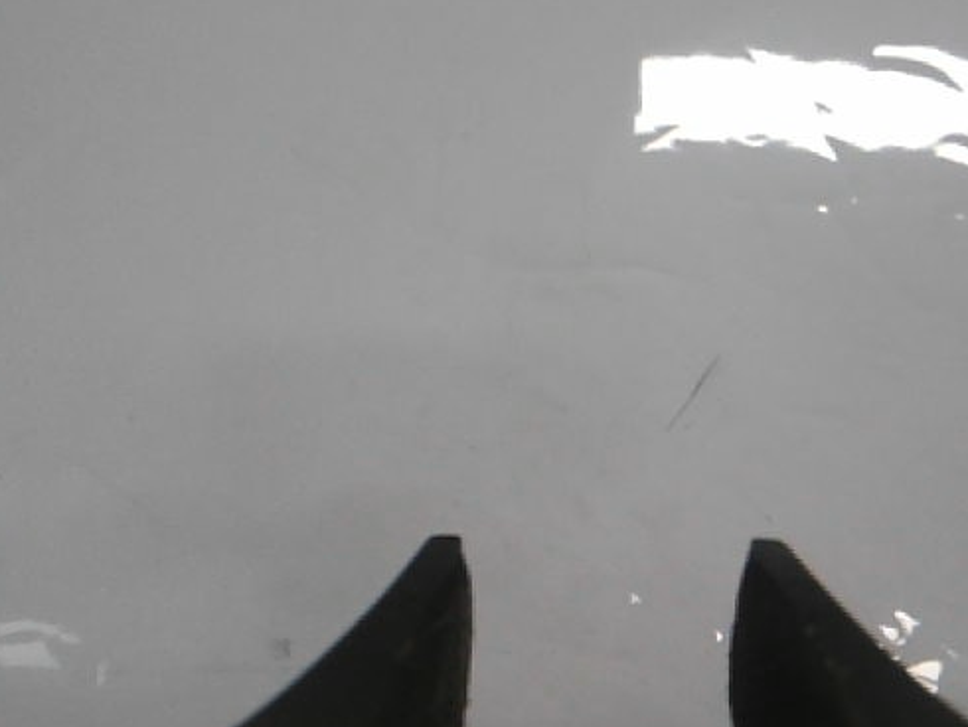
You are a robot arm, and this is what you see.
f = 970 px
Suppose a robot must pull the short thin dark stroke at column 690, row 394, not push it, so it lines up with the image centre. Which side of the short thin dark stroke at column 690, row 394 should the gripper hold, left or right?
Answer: left
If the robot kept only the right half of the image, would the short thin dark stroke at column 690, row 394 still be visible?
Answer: yes
